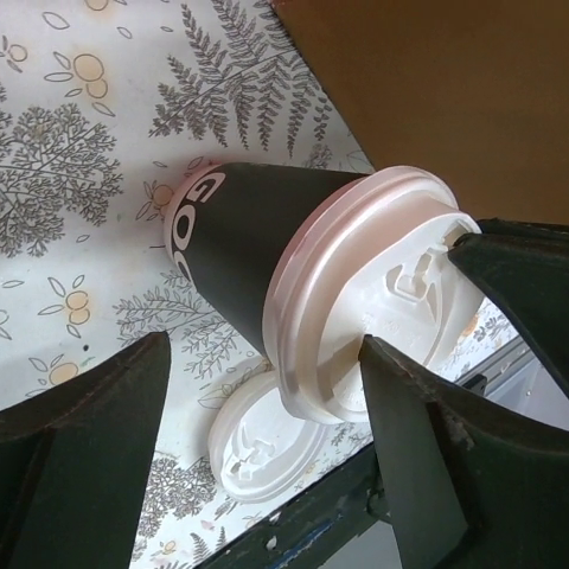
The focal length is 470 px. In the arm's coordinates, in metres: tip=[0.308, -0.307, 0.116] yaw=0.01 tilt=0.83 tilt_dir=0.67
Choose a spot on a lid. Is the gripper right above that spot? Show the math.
Lid: at (263, 447)
Spot straight below the gripper: (265, 345)
Gap right in the image ≈ 0.072 m
Gap up in the image ≈ -0.143 m
Image right, in the arm's axes = (cos(yaw), sin(yaw)) = (cos(0.01), sin(0.01)) = (1.000, 0.010)
Image up, in the arm's axes = (-sin(yaw), cos(yaw)) = (-0.010, 1.000)
Move = gap right × image right + gap up × image up = 0.072 × (1.000, 0.010) + (-0.143) × (-0.010, 1.000) = (0.073, -0.142) m
Goal = tip + move = (0.308, -0.307) + (0.073, -0.142) = (0.381, -0.449) m
Length of the move = √(0.073² + (-0.142)²) = 0.160 m
Lined up (within 0.02 m)? 0.160 ≥ 0.02, so no
